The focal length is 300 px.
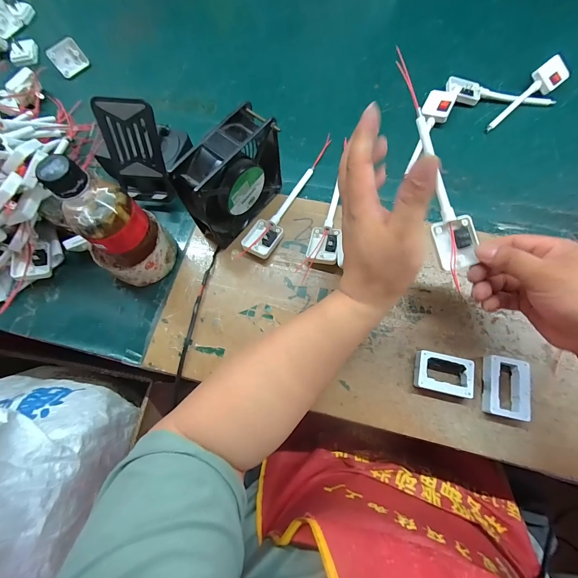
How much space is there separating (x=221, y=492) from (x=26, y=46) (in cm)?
73.5

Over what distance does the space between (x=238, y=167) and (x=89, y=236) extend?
0.163m

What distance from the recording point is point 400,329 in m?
0.346

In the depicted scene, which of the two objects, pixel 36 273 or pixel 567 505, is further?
pixel 567 505

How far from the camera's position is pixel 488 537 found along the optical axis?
1.061ft

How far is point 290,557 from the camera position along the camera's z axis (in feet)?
0.965

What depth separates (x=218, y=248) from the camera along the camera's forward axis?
0.383 meters

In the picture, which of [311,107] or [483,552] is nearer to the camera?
[483,552]

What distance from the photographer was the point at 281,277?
14.59 inches

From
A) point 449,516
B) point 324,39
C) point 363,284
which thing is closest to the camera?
point 363,284

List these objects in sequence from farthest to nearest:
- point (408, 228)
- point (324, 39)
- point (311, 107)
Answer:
point (324, 39) → point (311, 107) → point (408, 228)

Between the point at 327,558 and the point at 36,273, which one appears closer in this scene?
the point at 327,558

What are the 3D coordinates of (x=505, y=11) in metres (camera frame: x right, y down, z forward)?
(0.365, -0.468, 0.497)

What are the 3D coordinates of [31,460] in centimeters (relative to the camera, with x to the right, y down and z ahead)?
(-22.0, 14.7, 25.3)

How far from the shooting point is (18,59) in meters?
0.486

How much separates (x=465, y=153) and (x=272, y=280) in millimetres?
330

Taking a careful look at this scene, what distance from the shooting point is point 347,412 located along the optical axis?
1.062 feet

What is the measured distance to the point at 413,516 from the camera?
31.2 cm

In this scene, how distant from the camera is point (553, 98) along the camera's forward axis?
1.429ft

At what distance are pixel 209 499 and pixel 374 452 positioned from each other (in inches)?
10.20

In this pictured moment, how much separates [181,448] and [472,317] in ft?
1.105

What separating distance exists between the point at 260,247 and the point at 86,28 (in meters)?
0.550

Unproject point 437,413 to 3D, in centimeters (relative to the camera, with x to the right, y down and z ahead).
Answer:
(16.0, 13.4, 31.7)
